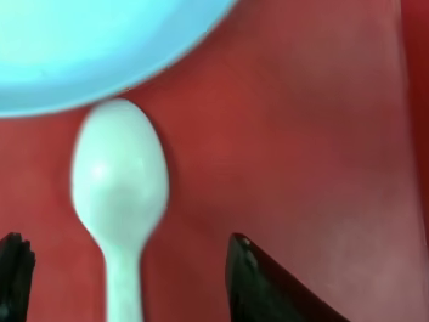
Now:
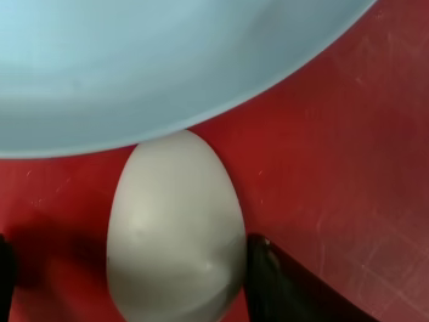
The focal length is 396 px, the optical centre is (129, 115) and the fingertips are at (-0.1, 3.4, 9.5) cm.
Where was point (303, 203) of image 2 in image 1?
[205, 144]
